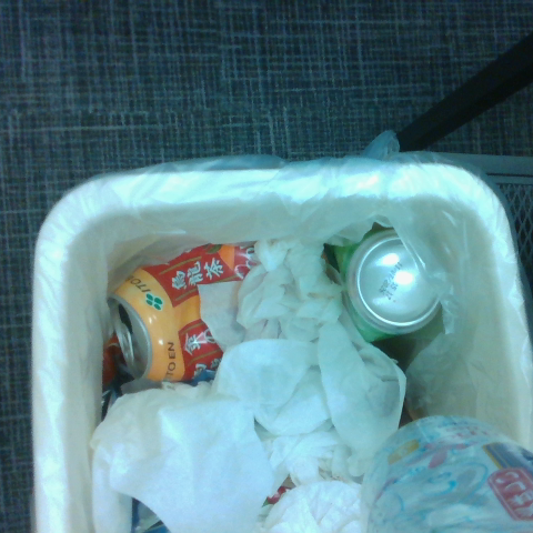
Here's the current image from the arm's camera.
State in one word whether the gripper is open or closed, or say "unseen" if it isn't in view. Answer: Unseen
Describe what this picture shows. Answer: A white bin with a plastic liner stands on a dark woven-looking floor, holding drink cans, crumpled white tissues and a clear plastic bottle.
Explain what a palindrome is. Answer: A palindrome is a word or phrase that reads the same forwards and backwards, such as "level".
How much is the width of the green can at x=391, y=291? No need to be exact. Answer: about 0.05 meters
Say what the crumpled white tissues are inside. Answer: a lined white bin
